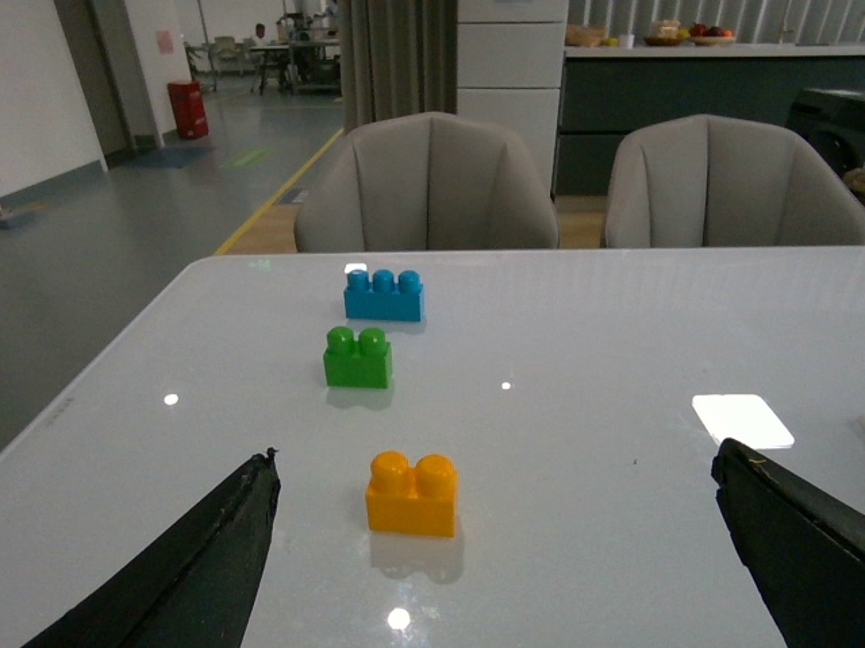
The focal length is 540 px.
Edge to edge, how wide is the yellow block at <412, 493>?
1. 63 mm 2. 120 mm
1
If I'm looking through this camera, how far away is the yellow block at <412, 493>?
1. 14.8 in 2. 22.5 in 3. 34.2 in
1
